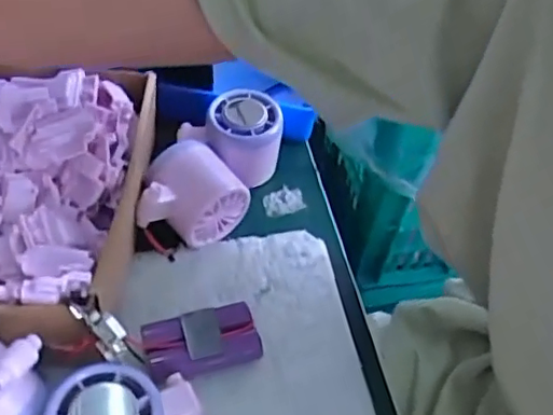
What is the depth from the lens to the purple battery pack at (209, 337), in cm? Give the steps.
Edges: (145, 358), (255, 327)
True span across the line of sight ≈ 6.8 cm
Span in the image = sqrt((255 - 145)^2 + (358 - 327)^2) = 114 px
Focal length ≈ 640 px
Distance = focal length * true span / span in the image = 640 * 6.8 / 114 = 38.2 cm
